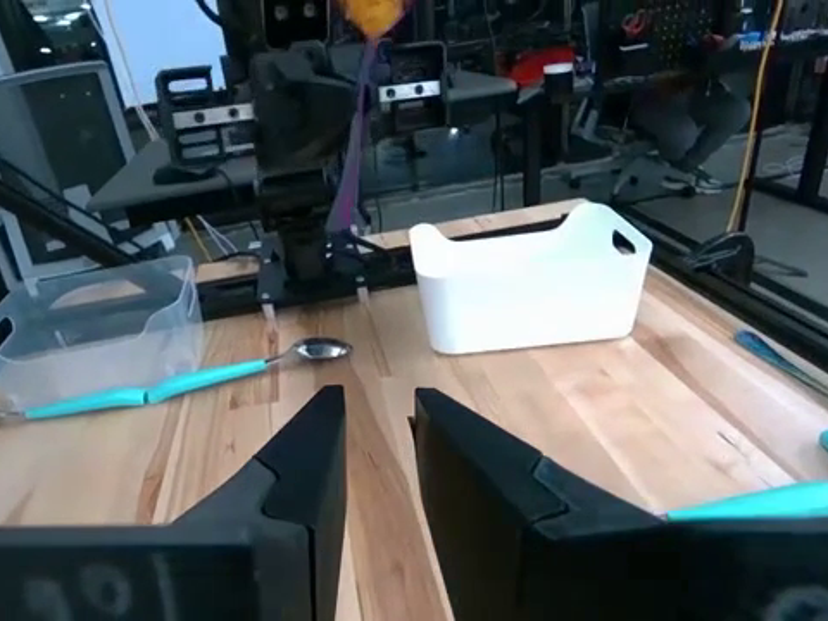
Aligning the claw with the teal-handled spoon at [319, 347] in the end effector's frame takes 2.4 centimeters to the left and 16.7 centimeters down.
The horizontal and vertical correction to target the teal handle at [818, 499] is 25.2 centimeters to the right and 14.6 centimeters down.
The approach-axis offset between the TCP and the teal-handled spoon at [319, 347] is 39.4 centimeters.
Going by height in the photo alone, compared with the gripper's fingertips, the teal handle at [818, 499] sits lower.
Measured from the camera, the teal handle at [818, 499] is 29.9 centimeters away.
